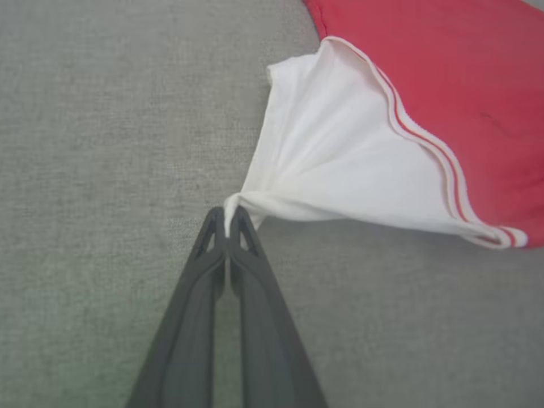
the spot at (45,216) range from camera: 4.5 inches
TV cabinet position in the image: no TV cabinet visible
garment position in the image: (471,96)
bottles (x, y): not visible
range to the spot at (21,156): 4.8 inches
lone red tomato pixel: no lone red tomato in view
